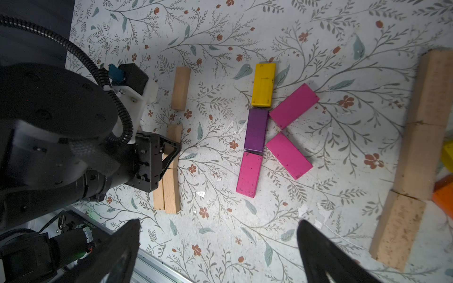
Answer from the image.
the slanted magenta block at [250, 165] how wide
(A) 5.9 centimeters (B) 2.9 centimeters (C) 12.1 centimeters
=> (B)
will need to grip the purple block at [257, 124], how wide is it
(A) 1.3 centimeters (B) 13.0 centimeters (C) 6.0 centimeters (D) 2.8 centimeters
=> (D)
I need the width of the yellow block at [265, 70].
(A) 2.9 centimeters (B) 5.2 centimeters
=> (A)
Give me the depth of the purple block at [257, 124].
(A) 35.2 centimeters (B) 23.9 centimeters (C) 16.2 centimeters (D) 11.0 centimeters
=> (B)
